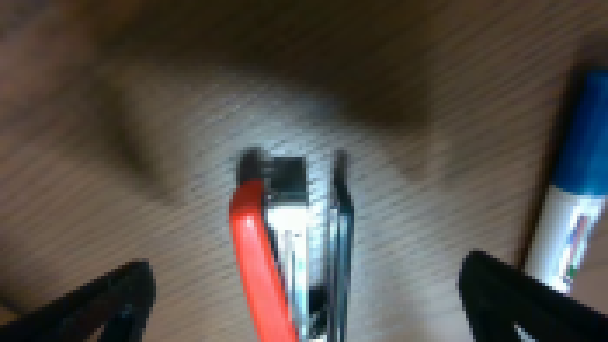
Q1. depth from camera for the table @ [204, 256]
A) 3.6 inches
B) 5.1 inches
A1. B

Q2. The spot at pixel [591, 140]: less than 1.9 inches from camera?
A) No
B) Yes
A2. A

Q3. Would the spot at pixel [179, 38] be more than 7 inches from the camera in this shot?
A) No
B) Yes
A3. A

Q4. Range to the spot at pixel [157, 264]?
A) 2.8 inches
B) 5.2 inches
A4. B

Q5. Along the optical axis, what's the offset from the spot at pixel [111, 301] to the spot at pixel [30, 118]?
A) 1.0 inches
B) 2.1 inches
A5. A

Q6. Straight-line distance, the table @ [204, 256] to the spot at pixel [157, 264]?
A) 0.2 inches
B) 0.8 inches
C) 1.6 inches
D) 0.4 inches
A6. B

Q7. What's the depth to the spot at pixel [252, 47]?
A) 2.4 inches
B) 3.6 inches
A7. B

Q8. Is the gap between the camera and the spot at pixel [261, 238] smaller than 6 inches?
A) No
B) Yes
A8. B

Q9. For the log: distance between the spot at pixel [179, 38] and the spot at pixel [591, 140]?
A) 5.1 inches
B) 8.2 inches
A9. A

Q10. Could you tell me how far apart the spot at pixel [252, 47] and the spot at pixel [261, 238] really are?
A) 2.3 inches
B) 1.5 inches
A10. A

